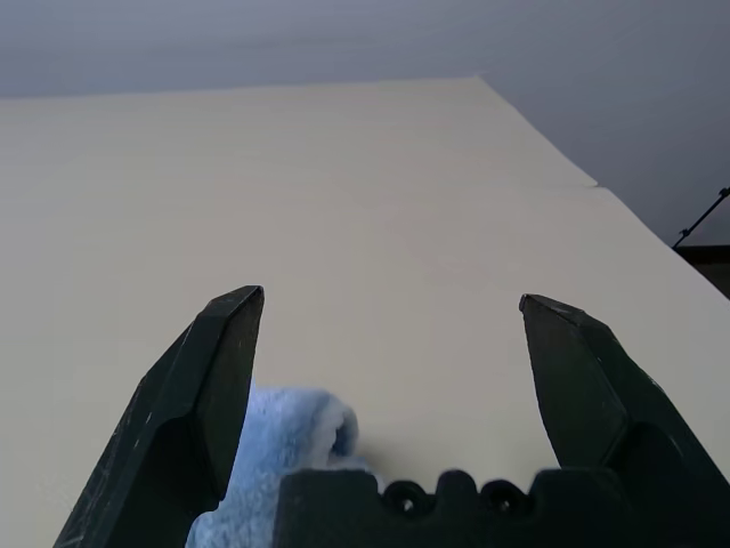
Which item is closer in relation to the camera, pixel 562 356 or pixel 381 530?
pixel 381 530

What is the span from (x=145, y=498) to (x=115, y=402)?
0.201 meters

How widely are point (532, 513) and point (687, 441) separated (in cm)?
3.3

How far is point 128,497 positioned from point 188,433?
15 mm

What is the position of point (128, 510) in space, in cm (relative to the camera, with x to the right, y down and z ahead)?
(-3.2, 3.3, 6.2)

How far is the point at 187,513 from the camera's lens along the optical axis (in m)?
0.081

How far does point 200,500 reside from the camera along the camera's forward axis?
8.5cm

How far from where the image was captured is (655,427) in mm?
75

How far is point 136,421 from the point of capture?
74 mm

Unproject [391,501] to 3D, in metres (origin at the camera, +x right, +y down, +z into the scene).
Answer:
(0.005, 0.032, 0.062)

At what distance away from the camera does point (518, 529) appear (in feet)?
0.188

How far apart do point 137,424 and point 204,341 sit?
0.068 ft

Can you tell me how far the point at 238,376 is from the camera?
10.2 cm

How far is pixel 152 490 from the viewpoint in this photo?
6.9 centimetres

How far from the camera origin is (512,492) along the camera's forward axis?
62mm

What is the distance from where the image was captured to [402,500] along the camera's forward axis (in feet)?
0.210

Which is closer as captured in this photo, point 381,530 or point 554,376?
point 381,530

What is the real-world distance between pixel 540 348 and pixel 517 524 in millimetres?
61

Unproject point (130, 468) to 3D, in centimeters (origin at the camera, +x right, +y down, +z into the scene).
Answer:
(-3.4, 2.9, 6.6)

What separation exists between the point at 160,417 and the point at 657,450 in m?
0.083
